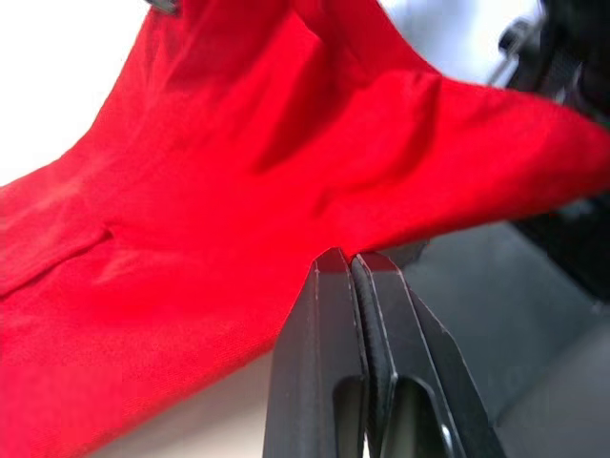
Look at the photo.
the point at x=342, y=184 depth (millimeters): 112
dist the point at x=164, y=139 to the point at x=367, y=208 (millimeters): 102
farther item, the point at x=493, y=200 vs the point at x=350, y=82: point at x=350, y=82
